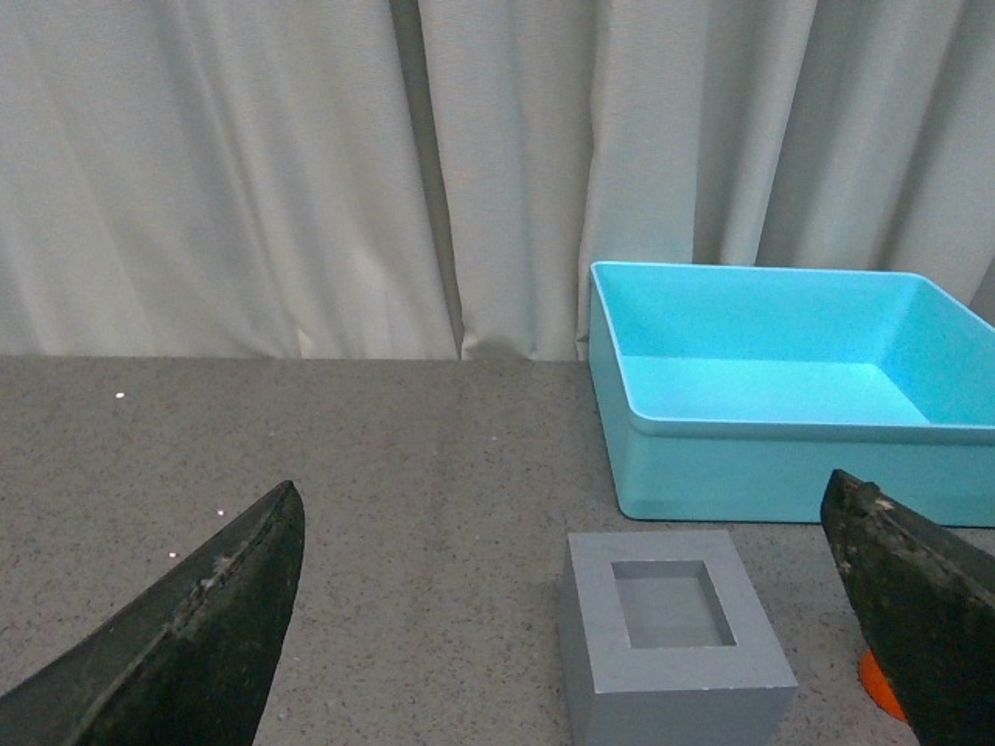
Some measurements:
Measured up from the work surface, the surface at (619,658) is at 7.9 cm.
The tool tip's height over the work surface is 26.2 cm.
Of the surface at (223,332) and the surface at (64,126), the surface at (64,126) is higher.
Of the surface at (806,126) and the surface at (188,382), the surface at (188,382) is lower.
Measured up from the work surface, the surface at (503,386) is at 0.0 cm.
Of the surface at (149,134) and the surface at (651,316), the surface at (651,316) is lower.
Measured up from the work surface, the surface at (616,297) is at 6.9 cm.
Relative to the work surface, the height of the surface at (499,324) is 4.6 cm.
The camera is 33.5 cm above the work surface.
